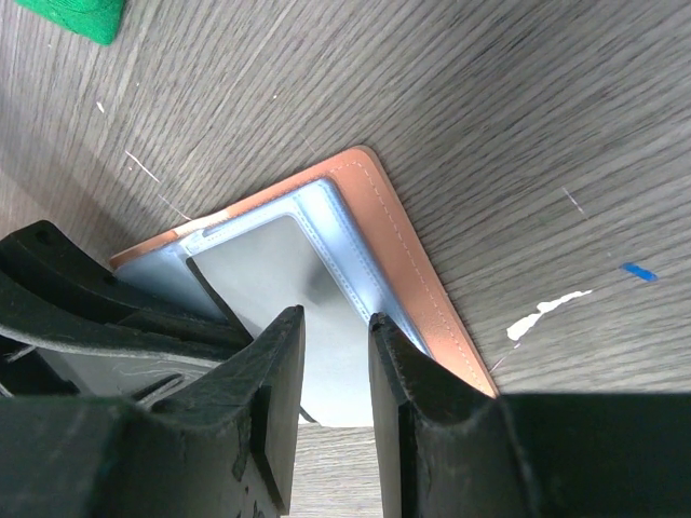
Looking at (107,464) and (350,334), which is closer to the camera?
(107,464)

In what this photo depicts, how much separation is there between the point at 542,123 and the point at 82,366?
16.6 centimetres

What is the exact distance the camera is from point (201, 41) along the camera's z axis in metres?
0.13

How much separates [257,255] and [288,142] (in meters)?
0.04

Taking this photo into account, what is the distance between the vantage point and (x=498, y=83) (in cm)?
10.0

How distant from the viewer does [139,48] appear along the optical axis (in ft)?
0.47

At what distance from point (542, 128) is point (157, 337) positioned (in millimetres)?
144

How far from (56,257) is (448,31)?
0.547 feet

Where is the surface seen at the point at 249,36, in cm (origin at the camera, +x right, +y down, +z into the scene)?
(-2.5, -5.9, 12.3)

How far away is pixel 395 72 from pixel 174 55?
7.1 centimetres

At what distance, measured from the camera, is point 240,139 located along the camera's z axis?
0.477 ft

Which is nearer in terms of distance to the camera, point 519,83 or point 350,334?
point 519,83

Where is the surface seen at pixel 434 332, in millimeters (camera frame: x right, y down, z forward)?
(28, 23, 147)

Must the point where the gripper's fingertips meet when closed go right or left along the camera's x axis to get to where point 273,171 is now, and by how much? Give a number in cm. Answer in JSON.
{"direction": "left", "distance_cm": 1.9}

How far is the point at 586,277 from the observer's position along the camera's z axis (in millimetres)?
115

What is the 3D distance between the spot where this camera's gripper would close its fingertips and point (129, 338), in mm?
76

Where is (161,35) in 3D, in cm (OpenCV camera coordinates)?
(-5.4, -6.6, 13.7)

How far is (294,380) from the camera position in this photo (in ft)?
0.38

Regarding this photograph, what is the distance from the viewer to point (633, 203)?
0.329ft

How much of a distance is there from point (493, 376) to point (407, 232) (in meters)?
0.06

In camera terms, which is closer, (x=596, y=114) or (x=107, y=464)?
(x=107, y=464)

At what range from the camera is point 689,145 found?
0.09 m

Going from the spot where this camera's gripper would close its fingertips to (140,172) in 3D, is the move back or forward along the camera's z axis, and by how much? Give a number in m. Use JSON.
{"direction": "forward", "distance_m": 0.031}

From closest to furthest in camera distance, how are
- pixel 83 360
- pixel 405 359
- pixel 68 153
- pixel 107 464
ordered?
pixel 107 464 < pixel 405 359 < pixel 83 360 < pixel 68 153

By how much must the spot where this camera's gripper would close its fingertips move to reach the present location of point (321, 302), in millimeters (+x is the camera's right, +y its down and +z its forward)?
(-5, -5, 13)

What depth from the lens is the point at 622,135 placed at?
0.09 m

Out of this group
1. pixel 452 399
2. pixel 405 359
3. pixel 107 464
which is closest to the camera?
pixel 107 464
